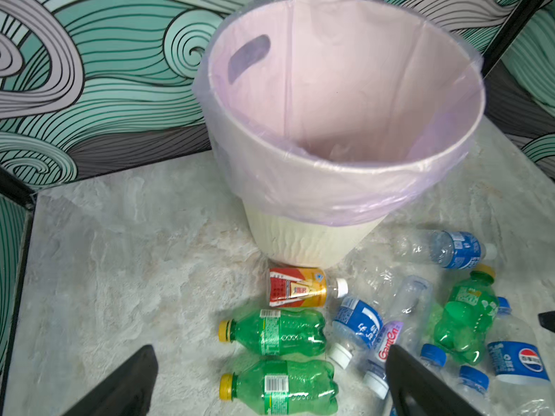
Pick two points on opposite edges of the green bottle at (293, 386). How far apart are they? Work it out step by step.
Actual span ≈ 16.1 cm
Opposite edges: (219, 386), (337, 387)
Span in the image = √((337 - 219)² + (387 - 386)²) = 118 px
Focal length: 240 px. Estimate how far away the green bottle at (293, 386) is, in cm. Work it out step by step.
Depth = focal length × actual span / span in the image = 240 × 16.1 / 118 = 32.7 cm
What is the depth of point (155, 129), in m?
0.53
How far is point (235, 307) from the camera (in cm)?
41.5
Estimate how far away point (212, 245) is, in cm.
46.6
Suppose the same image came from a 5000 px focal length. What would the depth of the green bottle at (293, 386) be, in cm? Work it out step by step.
Depth = focal length × actual span / span in the image = 5000 × 16.1 / 118 = 682.2 cm
